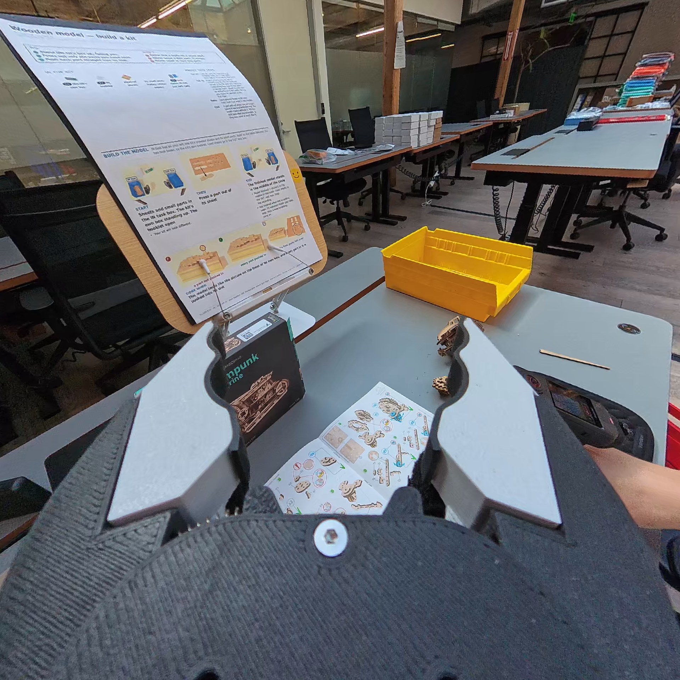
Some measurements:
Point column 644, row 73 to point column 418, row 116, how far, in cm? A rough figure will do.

Best guess: 410 cm.

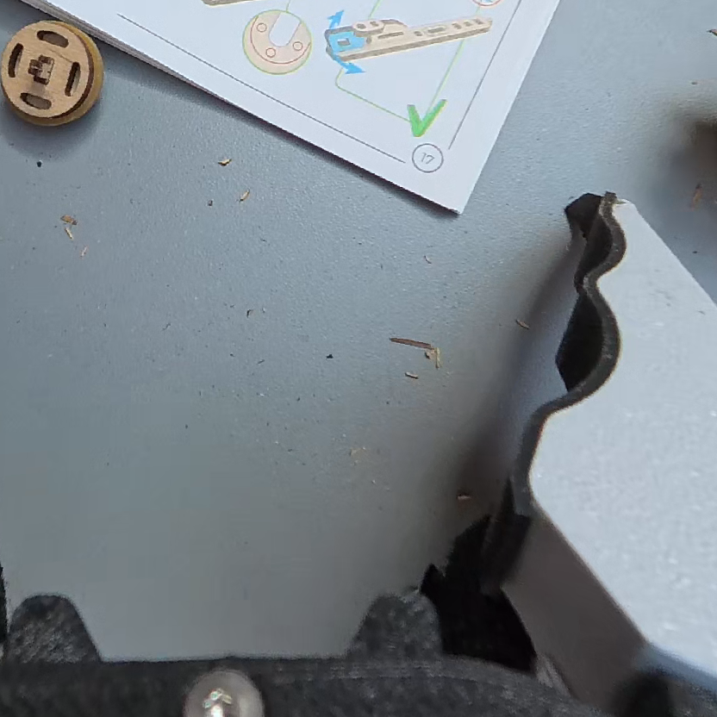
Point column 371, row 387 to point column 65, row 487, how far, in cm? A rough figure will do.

Best guess: 6 cm.

